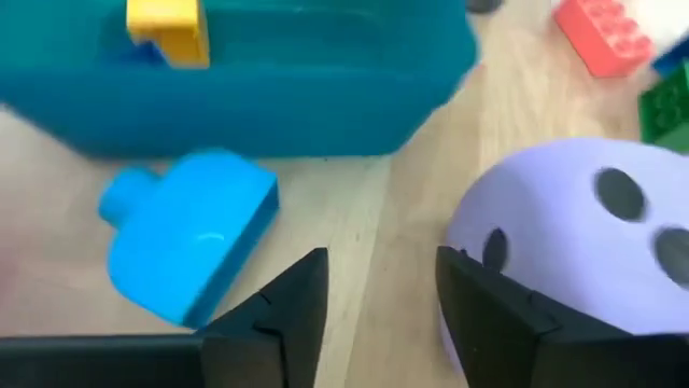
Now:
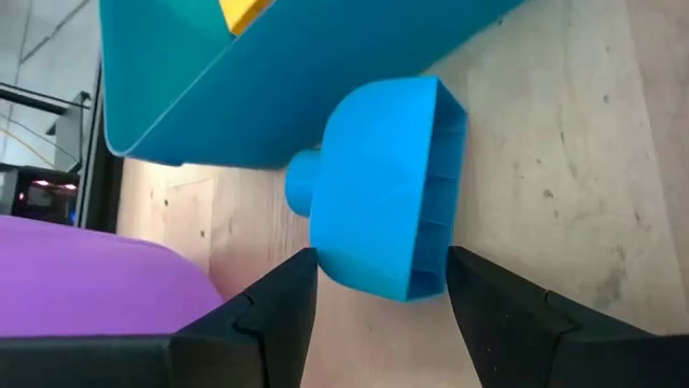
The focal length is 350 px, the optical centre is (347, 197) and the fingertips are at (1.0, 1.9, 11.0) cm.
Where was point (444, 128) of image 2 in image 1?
[264, 209]
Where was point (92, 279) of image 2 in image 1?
out of view
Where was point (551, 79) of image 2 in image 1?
[338, 209]
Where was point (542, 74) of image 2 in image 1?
[335, 203]
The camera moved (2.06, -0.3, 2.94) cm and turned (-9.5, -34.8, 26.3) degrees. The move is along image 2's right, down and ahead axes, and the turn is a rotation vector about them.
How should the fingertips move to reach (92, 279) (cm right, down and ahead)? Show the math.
Same point in image 1: out of view, so can't triangulate
Depth by eye ≈ 11.6 cm
Right of the camera ≈ -8.6 cm
Down from the camera ≈ 2.8 cm
From the fingertips = (right, down, depth) − fingertips = (-8.6, 2.8, 11.6) − (1.0, 1.9, 11.0) = (-9.6, 0.9, 0.6) cm
Between the fingers? no
